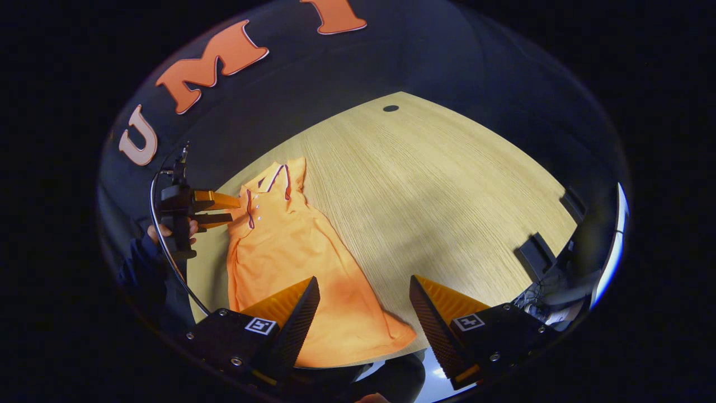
Q1. Along the viewing direction, how far away is point (495,283)?
A1. 17.0cm

Q2. Taking depth into account, what's the distance between point (478,115) and point (413,121)?
A2. 46.4cm

Q3. What distance separates point (500,168) from point (375,143)?
A3. 29.4cm

Q4. Depth estimate for point (413,121), please.
A4. 42.3cm

